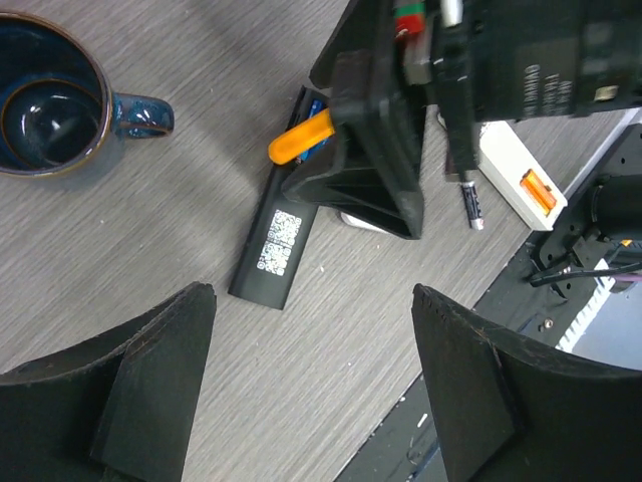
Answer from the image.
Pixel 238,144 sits twenty-six centimetres from the camera.
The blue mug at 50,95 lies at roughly twenty-one centimetres from the camera.
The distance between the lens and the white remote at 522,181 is thirty-four centimetres.
